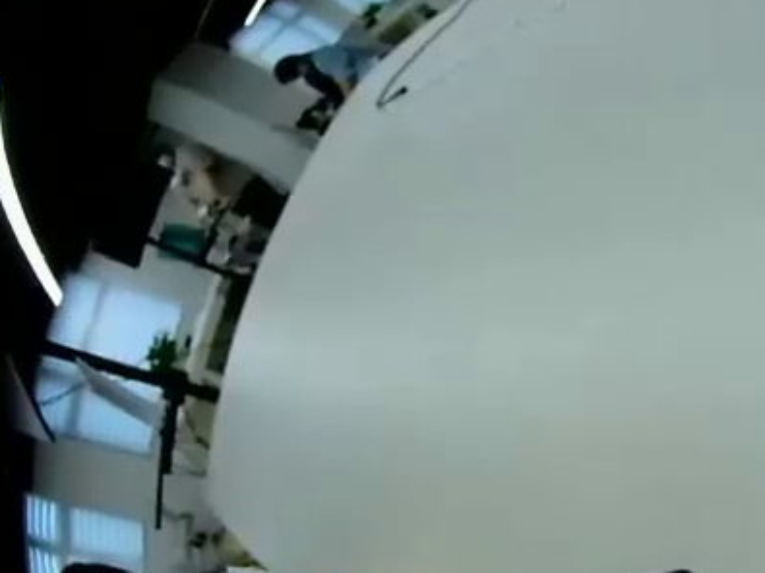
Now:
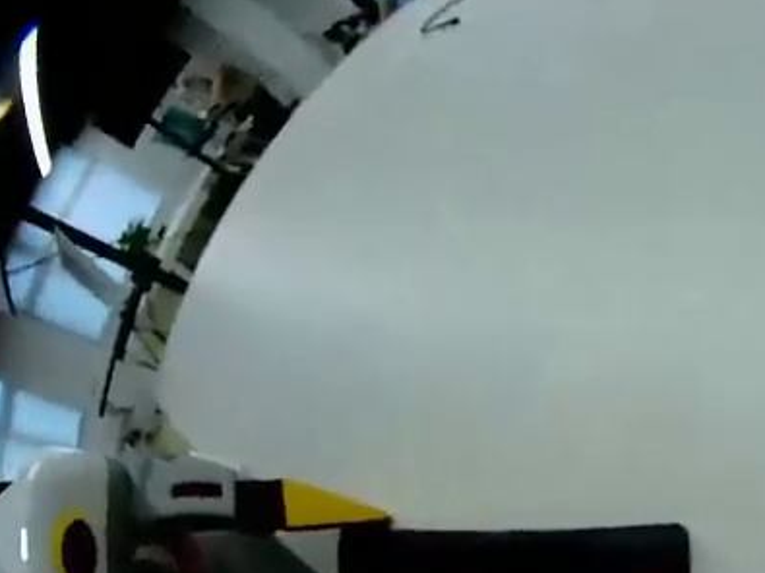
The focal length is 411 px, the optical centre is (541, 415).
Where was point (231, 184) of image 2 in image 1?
[243, 285]
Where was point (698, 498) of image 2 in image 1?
[701, 537]
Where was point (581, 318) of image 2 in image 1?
[562, 372]
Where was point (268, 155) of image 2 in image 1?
[269, 250]
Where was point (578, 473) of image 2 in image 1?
[582, 529]
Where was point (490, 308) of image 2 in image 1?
[480, 378]
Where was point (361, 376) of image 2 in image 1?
[380, 461]
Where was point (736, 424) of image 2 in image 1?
[730, 453]
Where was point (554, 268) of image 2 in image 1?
[530, 325]
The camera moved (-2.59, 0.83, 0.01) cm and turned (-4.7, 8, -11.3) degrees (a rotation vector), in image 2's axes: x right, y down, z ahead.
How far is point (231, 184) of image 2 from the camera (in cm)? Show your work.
In image 1: (243, 285)
Lens distortion: too large to triangulate
Estimated depth: about 148.0 cm
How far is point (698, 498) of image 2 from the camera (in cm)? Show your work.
In image 1: (701, 537)
Lens distortion: too large to triangulate
Estimated depth: about 12.7 cm
